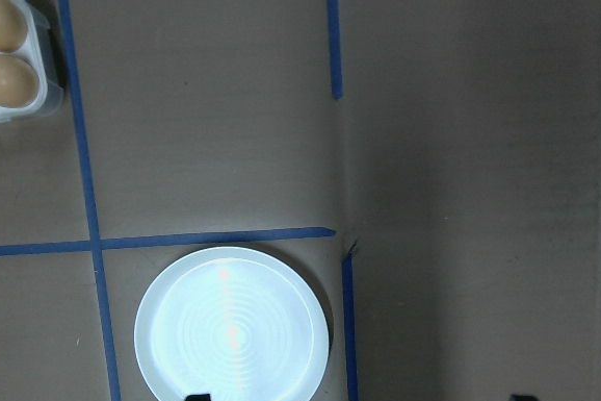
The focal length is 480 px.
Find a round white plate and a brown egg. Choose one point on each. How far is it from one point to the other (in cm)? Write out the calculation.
Round white plate: at (231, 327), depth ~ 45.9 cm
Brown egg: at (5, 80), depth ~ 38.4 cm
Gap across the image ~ 26.9 cm
Depth gap = 45.9 - 38.4 = 7.5 cm
Straight-line distance = sqrt(gap across the image**2 + depth gap**2) = sqrt(26.9**2 + 7.5**2) = 27.9 cm
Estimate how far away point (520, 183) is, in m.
0.434
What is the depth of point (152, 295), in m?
0.448
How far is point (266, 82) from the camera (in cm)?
42.8
